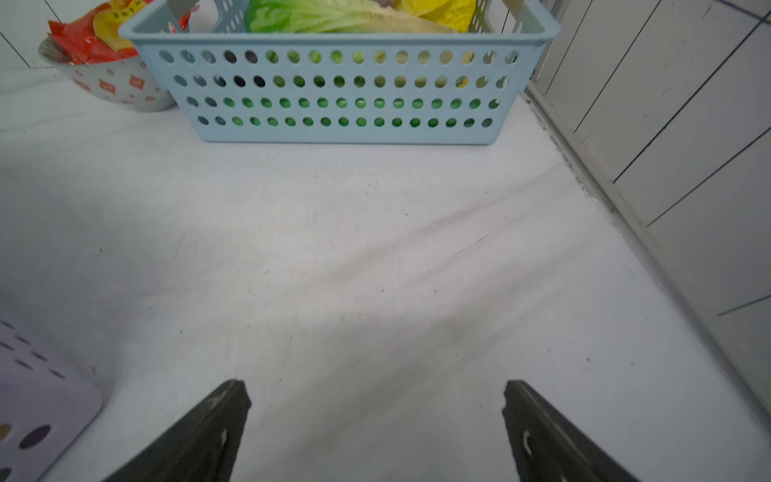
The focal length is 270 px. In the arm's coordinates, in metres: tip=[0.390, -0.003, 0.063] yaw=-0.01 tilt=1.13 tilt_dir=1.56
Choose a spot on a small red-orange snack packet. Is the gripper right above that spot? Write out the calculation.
Small red-orange snack packet: pixel (95, 37)
Where the gripper would land: (375, 414)
Error right in the image: about -0.251 m
Error up in the image: about 0.260 m
Image right, in the arm's axes = (cos(yaw), sin(yaw)) = (cos(-0.01), sin(-0.01)) = (1.000, -0.010)
Image up, in the arm's axes = (-sin(yaw), cos(yaw)) = (0.010, 1.000)
Move = error right * image right + error up * image up = -0.251 * (1.000, -0.010) + 0.260 * (0.010, 1.000) = (-0.248, 0.263) m
Target = tip + move = (0.390, -0.003) + (-0.248, 0.263) = (0.142, 0.260) m
Length of the move = sqrt((-0.248)^2 + 0.263^2) = 0.361 m
Lined up (within 0.02 m)? 0.361 >= 0.02, so no
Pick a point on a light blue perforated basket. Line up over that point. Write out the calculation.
Light blue perforated basket: pixel (341, 89)
Where the gripper would land: (375, 414)
Error right in the image: about -0.027 m
Error up in the image: about 0.189 m
Image right, in the arm's axes = (cos(yaw), sin(yaw)) = (cos(-0.01), sin(-0.01)) = (1.000, -0.010)
Image up, in the arm's axes = (-sin(yaw), cos(yaw)) = (0.010, 1.000)
Move = error right * image right + error up * image up = -0.027 * (1.000, -0.010) + 0.189 * (0.010, 1.000) = (-0.025, 0.189) m
Target = tip + move = (0.390, -0.003) + (-0.025, 0.189) = (0.365, 0.186) m
Length of the move = sqrt((-0.025)^2 + 0.189^2) = 0.191 m
Already lined up (within 0.02 m)? 0.191 >= 0.02, so no
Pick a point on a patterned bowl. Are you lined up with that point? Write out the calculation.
Patterned bowl: pixel (117, 83)
Where the gripper would land: (375, 414)
Error right in the image: about -0.220 m
Error up in the image: about 0.217 m
Image right, in the arm's axes = (cos(yaw), sin(yaw)) = (cos(-0.01), sin(-0.01)) = (1.000, -0.010)
Image up, in the arm's axes = (-sin(yaw), cos(yaw)) = (0.010, 1.000)
Move = error right * image right + error up * image up = -0.220 * (1.000, -0.010) + 0.217 * (0.010, 1.000) = (-0.218, 0.219) m
Target = tip + move = (0.390, -0.003) + (-0.218, 0.219) = (0.172, 0.216) m
Length of the move = sqrt((-0.218)^2 + 0.219^2) = 0.309 m
Lined up (within 0.02 m)? 0.309 >= 0.02, so no
